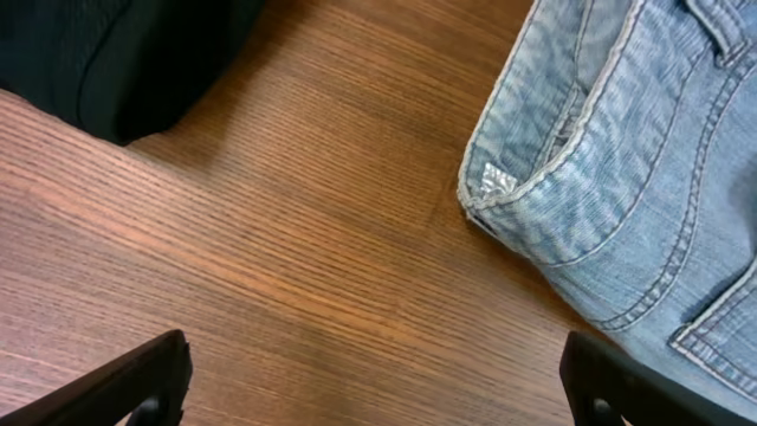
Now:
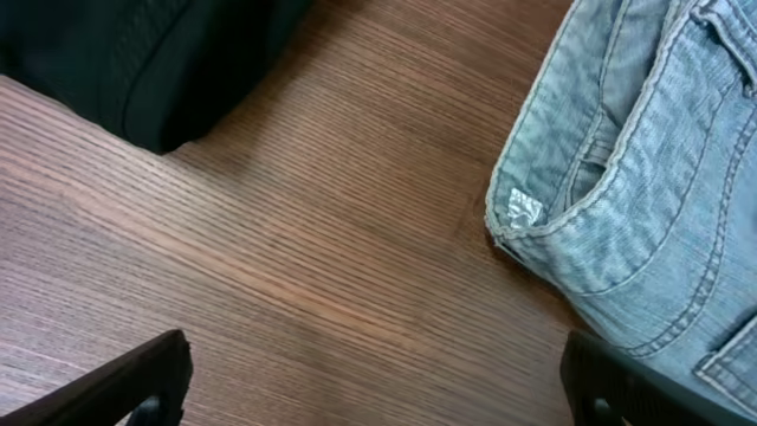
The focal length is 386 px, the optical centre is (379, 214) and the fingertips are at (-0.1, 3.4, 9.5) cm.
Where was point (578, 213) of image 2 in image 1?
[545, 177]
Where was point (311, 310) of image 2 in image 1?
[285, 300]
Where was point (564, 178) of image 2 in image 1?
[539, 154]
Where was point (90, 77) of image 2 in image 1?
[41, 66]
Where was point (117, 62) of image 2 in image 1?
[68, 48]
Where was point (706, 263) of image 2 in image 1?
[677, 232]
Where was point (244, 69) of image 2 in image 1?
[204, 56]
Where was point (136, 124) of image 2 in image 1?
[90, 112]
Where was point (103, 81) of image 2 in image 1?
[55, 68]
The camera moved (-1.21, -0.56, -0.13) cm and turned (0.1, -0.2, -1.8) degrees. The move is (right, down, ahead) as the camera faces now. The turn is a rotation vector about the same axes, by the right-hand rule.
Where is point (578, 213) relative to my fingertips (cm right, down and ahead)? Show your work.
Same point in image 1: (545, 177)
Lens distortion: small
Without the rotation = (545, 177) rotated by (-0.1, 0.2, 1.8) degrees = (548, 183)
Shift in x = 548 - 578 = -30 px
Pixels from centre = 548 - 379 = 169 px
Depth = (focal length × move right - pixels from centre × move ahead) / shift = (386 × (-1.21) - 169 × (-0.13)) / (-30) = (-467.06 - (-21.97)) / (-30) = -445.09 / (-30) = 14.8 cm
Right of the camera = (x - centre x) × depth / focal length = (578 - 379) × 14.8 / 386 = 7.6 cm
Down from the camera = (y - centre y) × depth / focal length = (213 - 214) × 14.8 / 386 = 0.0 cm
Offset = (right, down, depth) - fingertips = (7.6, 0.0, 14.8) - (-0.1, 3.4, 9.5) = (7.7, -3.4, 5.3) cm
Between the fingers? no
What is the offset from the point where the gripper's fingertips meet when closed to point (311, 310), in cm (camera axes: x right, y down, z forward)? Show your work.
Same point in image 1: (285, 300)
Lens distortion: small
Without the rotation = (285, 300) rotated by (-0.1, 0.2, 1.8) degrees = (284, 298)
Shift in x = 284 - 311 = -27 px
Pixels from centre = 284 - 379 = -95 px
Depth = (focal length × move right - pixels from centre × move ahead) / shift = (386 × (-1.21) - (-95) × (-0.13)) / (-27) = (-467.06 - 12.35) / (-27) = -479.41 / (-27) = 17.8 cm
Right of the camera = (x - centre x) × depth / focal length = (311 - 379) × 17.8 / 386 = -3.1 cm
Down from the camera = (y - centre y) × depth / focal length = (310 - 214) × 17.8 / 386 = 4.4 cm
Offset = (right, down, depth) - fingertips = (-3.1, 4.4, 17.8) - (-0.1, 3.4, 9.5) = (-3.0, 1.0, 8.3) cm
Between the fingers? no
